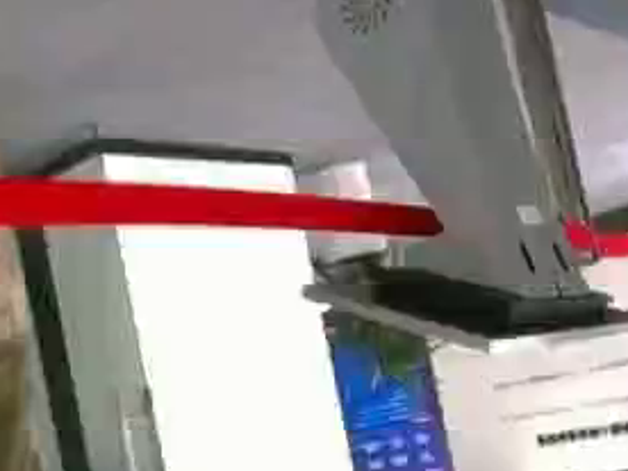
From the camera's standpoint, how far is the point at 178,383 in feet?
10.876

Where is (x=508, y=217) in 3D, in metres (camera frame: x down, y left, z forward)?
(-0.023, -0.268, 1.351)

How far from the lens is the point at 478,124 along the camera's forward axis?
1.372m

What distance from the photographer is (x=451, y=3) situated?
140.1 cm

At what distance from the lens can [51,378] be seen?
3.509 metres

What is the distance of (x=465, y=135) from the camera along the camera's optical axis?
4.402ft

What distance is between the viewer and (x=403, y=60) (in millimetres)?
1394

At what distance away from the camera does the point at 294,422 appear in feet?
12.122

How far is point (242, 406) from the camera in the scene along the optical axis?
138.05 inches

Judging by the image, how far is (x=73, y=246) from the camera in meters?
3.449
